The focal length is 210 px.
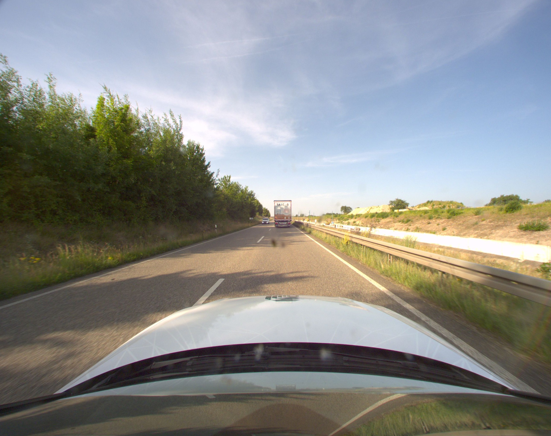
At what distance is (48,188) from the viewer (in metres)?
8.92

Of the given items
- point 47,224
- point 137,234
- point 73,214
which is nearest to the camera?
point 47,224

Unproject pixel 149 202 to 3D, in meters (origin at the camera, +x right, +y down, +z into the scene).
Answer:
(-11.15, -1.22, 17.72)

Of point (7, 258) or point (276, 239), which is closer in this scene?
point (7, 258)

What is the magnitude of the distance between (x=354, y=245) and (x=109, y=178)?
13.5m

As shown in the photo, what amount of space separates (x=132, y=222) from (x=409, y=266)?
50.9 ft

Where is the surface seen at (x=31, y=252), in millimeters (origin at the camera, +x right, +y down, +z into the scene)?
(-8841, 1263, 7344)

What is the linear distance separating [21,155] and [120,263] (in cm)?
636

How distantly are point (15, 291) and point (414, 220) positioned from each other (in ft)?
269

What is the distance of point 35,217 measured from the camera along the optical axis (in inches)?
322

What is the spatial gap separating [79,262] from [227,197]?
36.7m

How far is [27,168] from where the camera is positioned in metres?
8.23

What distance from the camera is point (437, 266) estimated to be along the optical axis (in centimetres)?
415

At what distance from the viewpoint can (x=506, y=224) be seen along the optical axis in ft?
131

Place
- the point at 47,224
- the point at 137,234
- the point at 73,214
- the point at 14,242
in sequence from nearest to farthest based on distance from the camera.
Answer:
the point at 14,242, the point at 47,224, the point at 73,214, the point at 137,234

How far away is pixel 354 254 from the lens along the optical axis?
7510 millimetres

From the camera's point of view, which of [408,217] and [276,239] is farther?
[408,217]

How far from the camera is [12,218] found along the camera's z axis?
25.1 ft

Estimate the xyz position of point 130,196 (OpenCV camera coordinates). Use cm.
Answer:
(-1068, -141, 1478)

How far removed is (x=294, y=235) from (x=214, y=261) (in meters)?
11.2

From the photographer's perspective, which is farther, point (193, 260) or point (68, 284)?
point (193, 260)

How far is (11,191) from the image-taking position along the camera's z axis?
782 centimetres

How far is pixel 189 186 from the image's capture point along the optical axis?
19.0 metres
